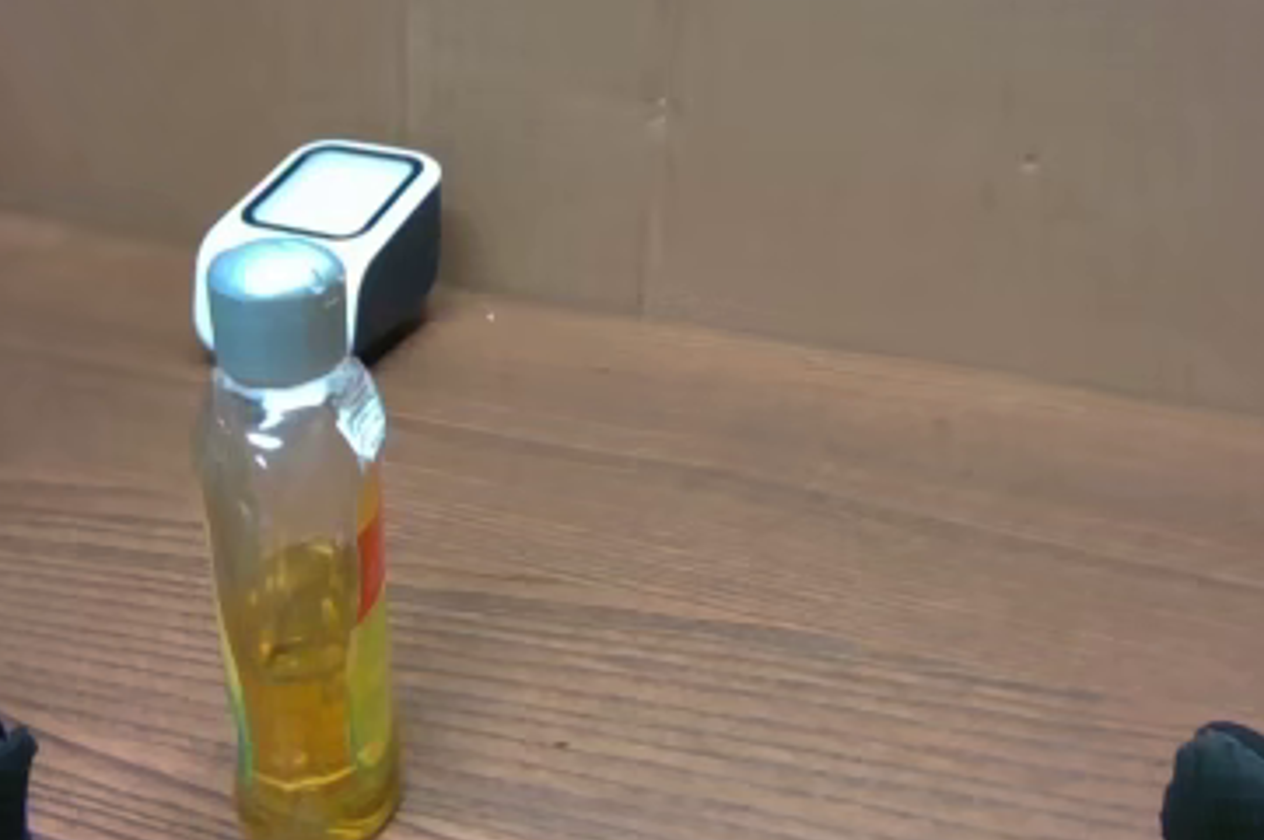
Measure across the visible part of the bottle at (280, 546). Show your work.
Physical span ≈ 3.9 cm
Opposite edges: (211, 549), (379, 542)
Span in the image = √((379 - 211)² + (549 - 542)²) = 168 px
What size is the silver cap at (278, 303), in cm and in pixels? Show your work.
Physical span ≈ 3.3 cm
Opposite edges: (271, 238), (287, 381)
Span in the image = √((287 - 271)² + (381 - 238)²) = 144 px
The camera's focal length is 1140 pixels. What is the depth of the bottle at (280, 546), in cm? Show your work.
Depth = focal length · physical span / span in the image = 1140 · 3.9 / 168 = 26.5 cm
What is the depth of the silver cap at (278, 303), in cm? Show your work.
Depth = focal length · physical span / span in the image = 1140 · 3.3 / 144 = 26.1 cm
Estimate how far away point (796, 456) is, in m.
0.520
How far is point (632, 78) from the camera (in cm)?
60.9
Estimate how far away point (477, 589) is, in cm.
41.7
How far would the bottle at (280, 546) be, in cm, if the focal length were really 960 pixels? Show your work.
Depth = focal length · physical span / span in the image = 960 · 3.9 / 168 = 22.3 cm
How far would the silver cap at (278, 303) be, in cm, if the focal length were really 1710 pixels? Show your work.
Depth = focal length · physical span / span in the image = 1710 · 3.3 / 144 = 39.2 cm
